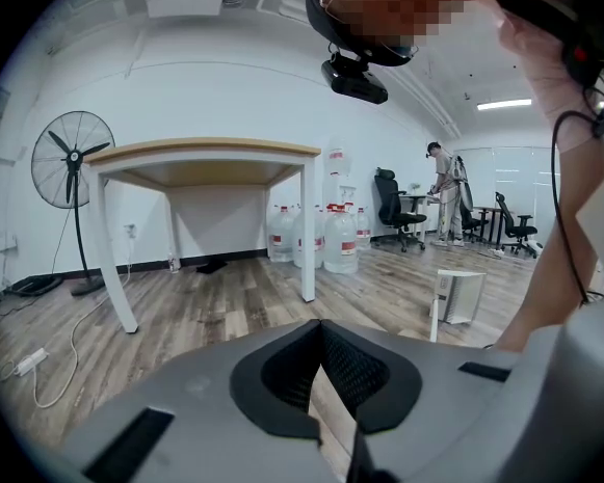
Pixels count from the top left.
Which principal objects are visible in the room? The room contains a table, a standing fan, large plastic bottles, office chairs, a power strip and people.
How far off is the point at (227, 200) from the white table at (204, 156)? Measure in metres. Answer in JSON. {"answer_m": 0.93}
Tell me if the point at (324, 126) is nearer to the camera than 0.9 metres. Answer in JSON. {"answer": false}
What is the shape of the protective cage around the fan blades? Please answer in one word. Round
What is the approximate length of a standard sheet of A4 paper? About 29.7 centimetres
How far from the camera would you say the white table at (204, 156) is? Measure in metres. Answer in JSON. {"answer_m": 0.47}
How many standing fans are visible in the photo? One fan
